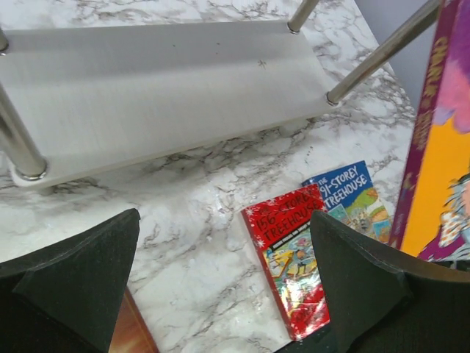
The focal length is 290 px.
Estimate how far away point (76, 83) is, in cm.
35.1
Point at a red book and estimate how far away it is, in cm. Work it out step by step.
Pixel: (277, 222)
Endpoints: (278, 196), (327, 322)
Size in the image = √((327 − 278)² + (322 − 196)²) = 135 px
Real size ≈ 19.5 cm
Depth = focal length × real size ÷ size in the image = 290 × 19.5 ÷ 135 = 41.9 cm
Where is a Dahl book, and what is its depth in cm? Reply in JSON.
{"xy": [431, 222], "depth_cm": 17.1}
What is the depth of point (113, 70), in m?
0.38
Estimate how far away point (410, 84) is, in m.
0.74
